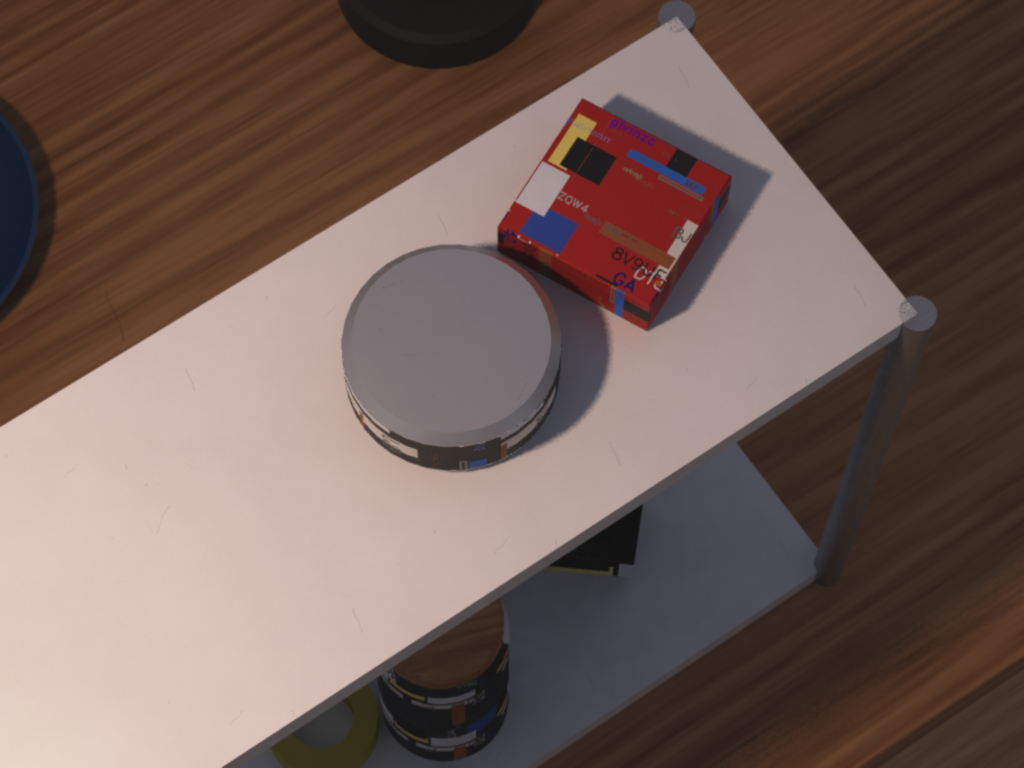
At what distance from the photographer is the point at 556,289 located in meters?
1.10

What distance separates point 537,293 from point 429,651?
0.754 feet

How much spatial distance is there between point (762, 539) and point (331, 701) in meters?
0.40

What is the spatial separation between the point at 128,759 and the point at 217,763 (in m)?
0.03

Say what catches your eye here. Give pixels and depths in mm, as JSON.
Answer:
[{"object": "can", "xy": [451, 357], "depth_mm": 1053}]

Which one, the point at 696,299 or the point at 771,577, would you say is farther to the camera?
the point at 771,577

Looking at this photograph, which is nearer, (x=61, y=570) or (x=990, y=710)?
(x=61, y=570)

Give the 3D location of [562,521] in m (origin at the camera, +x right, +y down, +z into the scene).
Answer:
(0.020, 0.053, 1.065)

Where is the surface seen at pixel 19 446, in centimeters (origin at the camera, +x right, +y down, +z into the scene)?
(-19.3, 2.5, 107.5)

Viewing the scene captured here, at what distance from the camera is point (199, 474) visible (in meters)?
1.07

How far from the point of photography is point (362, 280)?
110.3 centimetres

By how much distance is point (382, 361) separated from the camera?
3.451 feet

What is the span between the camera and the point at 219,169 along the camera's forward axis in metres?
1.49

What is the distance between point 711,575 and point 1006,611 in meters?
0.15

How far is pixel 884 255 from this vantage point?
1.47m

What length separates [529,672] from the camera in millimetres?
1366

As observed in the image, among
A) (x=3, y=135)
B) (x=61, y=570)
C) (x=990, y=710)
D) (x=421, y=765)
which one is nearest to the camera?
(x=61, y=570)

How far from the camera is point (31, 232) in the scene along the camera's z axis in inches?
56.08
